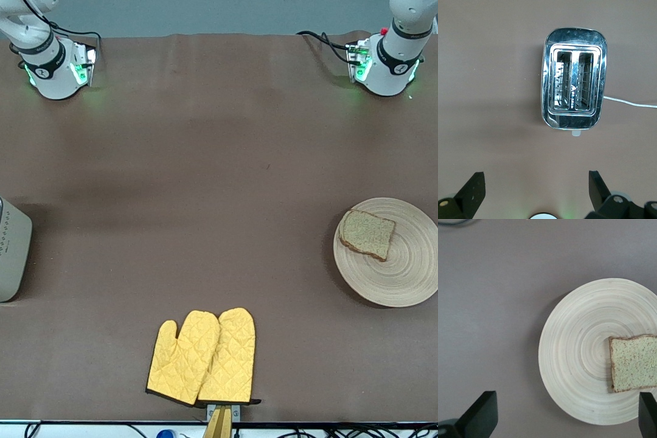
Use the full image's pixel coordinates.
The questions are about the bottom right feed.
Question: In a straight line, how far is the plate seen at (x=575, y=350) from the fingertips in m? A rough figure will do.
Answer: Around 0.33 m

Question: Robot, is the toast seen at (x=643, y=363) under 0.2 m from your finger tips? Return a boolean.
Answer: False

